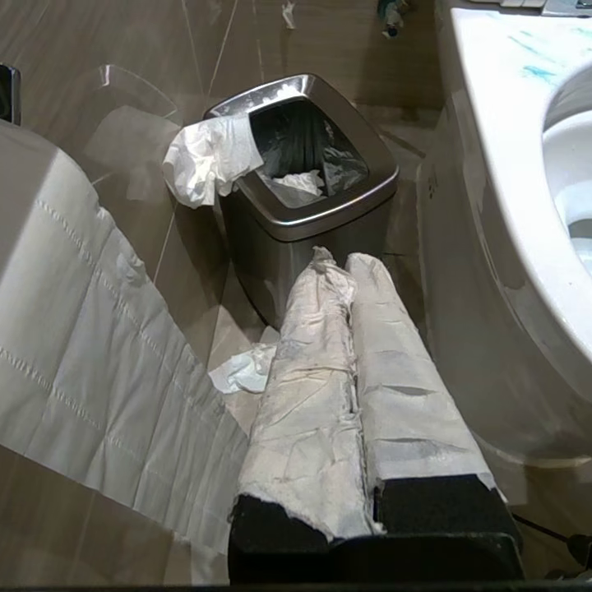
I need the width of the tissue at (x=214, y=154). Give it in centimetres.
The width across the tissue at (x=214, y=154) works out to 10.6 centimetres.
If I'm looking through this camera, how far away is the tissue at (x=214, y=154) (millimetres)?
The camera sees the tissue at (x=214, y=154) at a depth of 607 millimetres.
